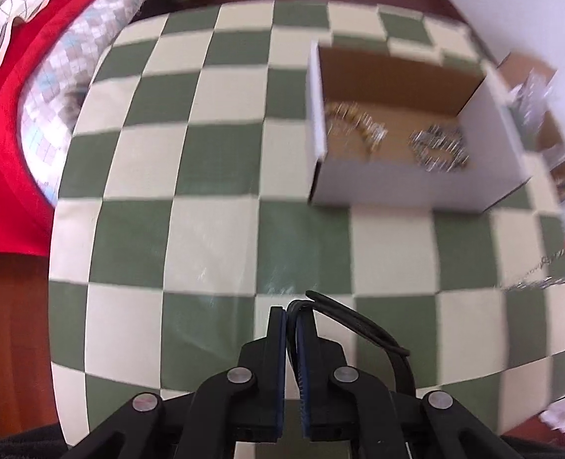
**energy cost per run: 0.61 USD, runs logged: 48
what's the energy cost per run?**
0.61 USD

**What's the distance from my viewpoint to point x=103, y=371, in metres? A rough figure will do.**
roughly 0.20 m

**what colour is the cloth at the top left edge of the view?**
The cloth there is mostly red, with a pale patterned part beside it.

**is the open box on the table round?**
No, it's rectangular.

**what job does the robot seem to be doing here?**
It looks like it's sorting or packing jewellery-like chains into an open box.

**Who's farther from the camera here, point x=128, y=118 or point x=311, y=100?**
point x=128, y=118

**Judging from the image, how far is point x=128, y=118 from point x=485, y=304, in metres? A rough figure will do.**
roughly 0.39 m

